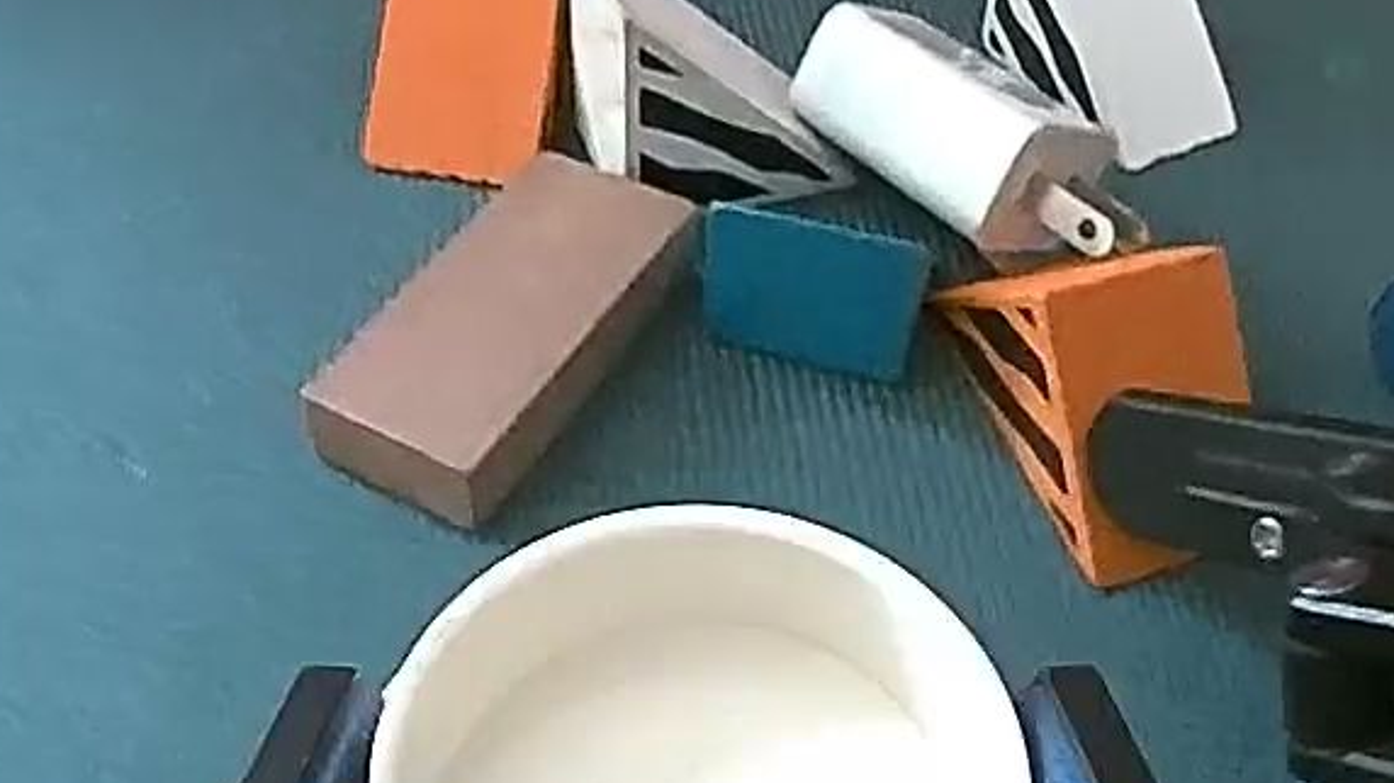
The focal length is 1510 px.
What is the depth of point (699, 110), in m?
0.223
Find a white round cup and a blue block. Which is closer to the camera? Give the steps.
White round cup: at (697, 779), depth ≈ 11.5 cm
Blue block: at (791, 283), depth ≈ 21.0 cm
Depths: 11.5 < 21.0
Answer: white round cup
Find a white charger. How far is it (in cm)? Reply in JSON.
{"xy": [925, 108], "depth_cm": 22.6}
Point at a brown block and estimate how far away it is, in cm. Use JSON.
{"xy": [439, 404], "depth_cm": 19.1}
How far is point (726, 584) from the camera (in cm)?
12.3
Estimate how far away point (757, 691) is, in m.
0.120
